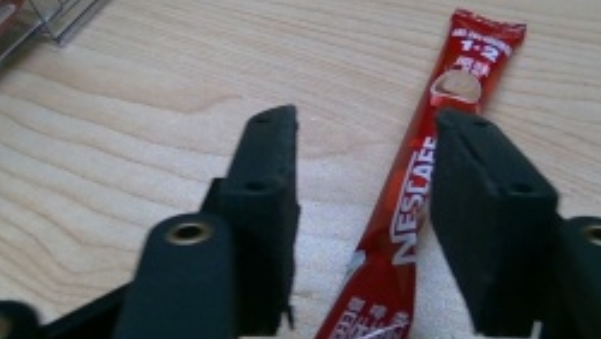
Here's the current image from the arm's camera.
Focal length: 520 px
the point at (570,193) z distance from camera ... 147 mm.
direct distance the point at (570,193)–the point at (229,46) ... 128 mm.
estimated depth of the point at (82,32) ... 211 mm.
